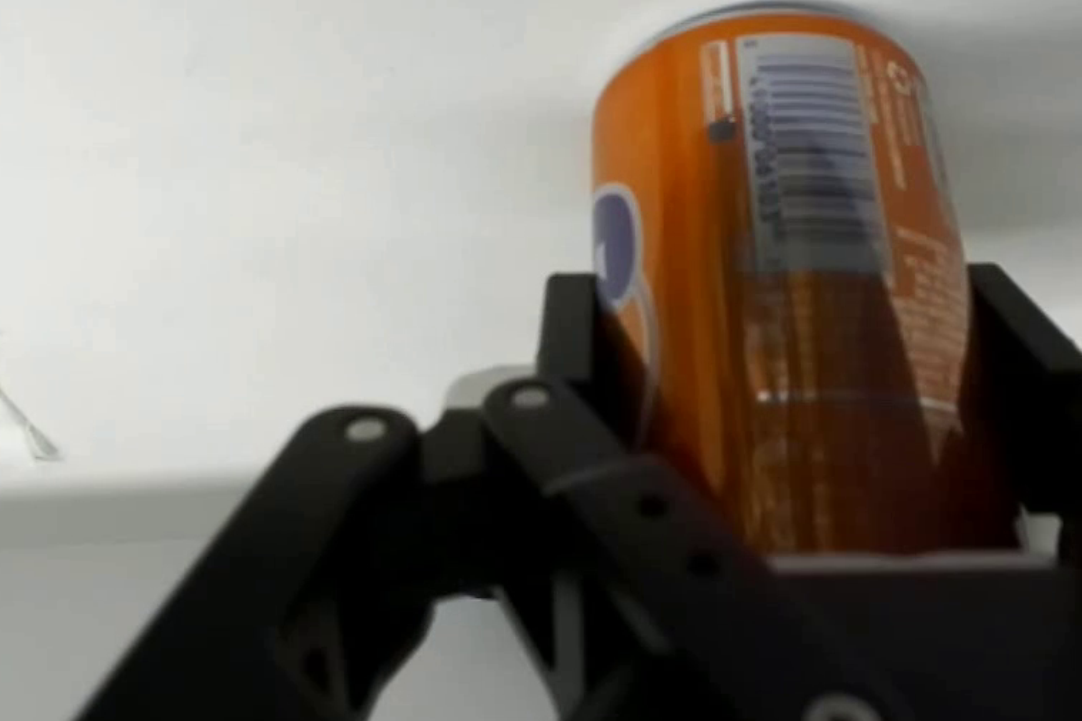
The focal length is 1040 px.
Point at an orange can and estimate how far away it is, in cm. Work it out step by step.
Location: (788, 154)
Endpoints: (617, 329), (963, 258)
Span in the image = √((963 − 617)² + (329 − 258)²) = 353 px
Actual span ≈ 4.9 cm
Distance = focal length × actual span / span in the image = 1040 × 4.9 / 353 = 14.4 cm
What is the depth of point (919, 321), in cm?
13.6
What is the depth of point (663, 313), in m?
0.14
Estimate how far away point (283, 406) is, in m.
0.32
